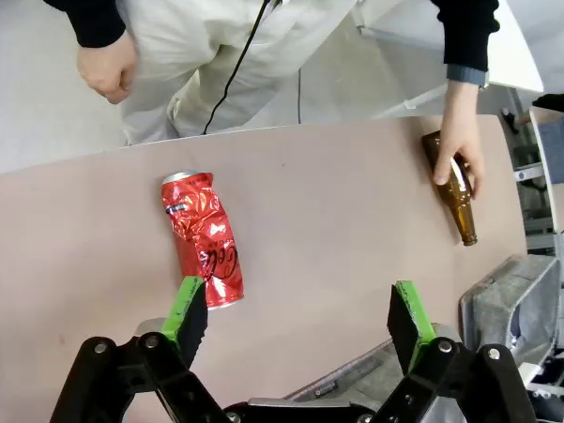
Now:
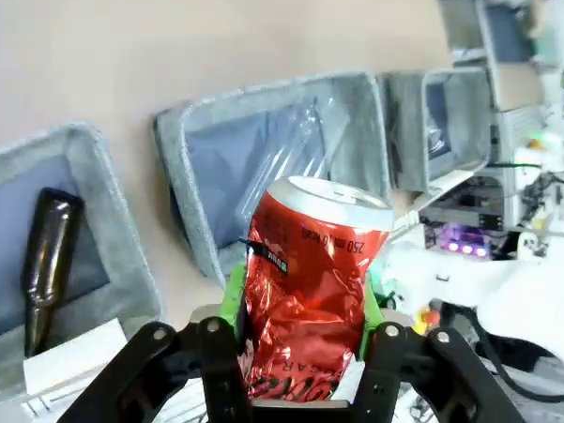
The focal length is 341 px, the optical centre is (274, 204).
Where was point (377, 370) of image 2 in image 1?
on the gripper
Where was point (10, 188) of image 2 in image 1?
out of view
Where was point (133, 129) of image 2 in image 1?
hidden
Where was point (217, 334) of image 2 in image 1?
on the gripper
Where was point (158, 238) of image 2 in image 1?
out of view
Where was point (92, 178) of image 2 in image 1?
out of view
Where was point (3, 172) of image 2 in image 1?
out of view
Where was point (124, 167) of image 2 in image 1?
out of view
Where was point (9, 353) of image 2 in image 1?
out of view
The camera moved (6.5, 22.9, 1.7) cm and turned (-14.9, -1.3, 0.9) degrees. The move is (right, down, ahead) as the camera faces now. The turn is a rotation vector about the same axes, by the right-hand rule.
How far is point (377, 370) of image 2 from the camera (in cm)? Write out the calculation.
Match in image 1: it moves with the camera, so can't triangulate
Depth: about 8.7 cm
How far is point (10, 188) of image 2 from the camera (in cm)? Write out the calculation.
Match in image 1: out of view, so can't triangulate
Depth: about 29.3 cm
